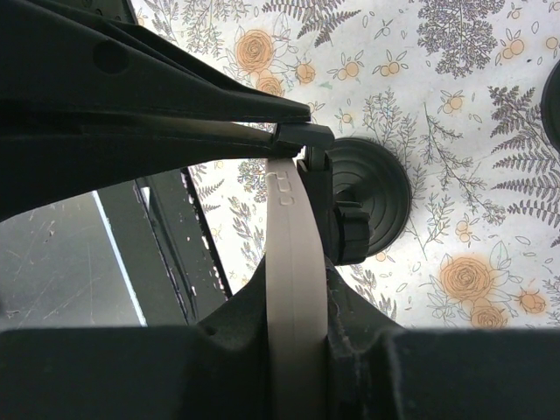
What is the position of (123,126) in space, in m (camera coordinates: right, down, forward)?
(-0.044, -0.024, 0.110)

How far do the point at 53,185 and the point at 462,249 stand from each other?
315mm

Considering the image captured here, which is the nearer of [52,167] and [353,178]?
[52,167]

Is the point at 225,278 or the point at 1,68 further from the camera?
the point at 225,278

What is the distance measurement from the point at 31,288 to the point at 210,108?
0.533 metres

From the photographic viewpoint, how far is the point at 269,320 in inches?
3.11

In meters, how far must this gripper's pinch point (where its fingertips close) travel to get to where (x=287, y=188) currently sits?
0.045

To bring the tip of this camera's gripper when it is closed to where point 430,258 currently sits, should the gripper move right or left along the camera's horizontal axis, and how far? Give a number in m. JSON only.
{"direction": "right", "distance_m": 0.127}

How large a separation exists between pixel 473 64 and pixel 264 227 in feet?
0.786

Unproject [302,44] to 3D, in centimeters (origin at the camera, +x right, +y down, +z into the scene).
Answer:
(2.1, -15.3, 34.8)

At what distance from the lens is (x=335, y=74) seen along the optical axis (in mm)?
341

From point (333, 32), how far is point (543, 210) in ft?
0.770

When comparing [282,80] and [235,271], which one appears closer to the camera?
[282,80]

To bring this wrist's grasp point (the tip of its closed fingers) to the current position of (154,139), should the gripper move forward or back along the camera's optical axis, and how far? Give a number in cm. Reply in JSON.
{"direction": "back", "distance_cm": 3.4}

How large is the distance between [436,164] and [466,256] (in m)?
0.086

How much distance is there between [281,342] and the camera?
7.2cm

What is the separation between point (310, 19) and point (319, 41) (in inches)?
0.85

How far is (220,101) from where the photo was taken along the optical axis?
0.406ft

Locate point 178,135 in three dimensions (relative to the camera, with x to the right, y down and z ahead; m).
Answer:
(-0.032, -0.023, 0.121)

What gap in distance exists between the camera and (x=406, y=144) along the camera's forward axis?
327mm

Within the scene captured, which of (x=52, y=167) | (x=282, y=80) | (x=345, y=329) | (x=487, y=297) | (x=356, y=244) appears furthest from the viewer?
(x=282, y=80)

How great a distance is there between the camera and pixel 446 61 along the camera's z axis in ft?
1.002

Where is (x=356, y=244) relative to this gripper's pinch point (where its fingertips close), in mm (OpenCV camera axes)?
(22, -6, 5)

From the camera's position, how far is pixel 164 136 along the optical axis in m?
0.117

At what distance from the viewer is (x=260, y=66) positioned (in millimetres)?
367

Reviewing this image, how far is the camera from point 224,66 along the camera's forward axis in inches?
14.98

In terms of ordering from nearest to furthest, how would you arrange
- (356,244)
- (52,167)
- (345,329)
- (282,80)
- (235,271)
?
(345,329) → (52,167) → (356,244) → (282,80) → (235,271)
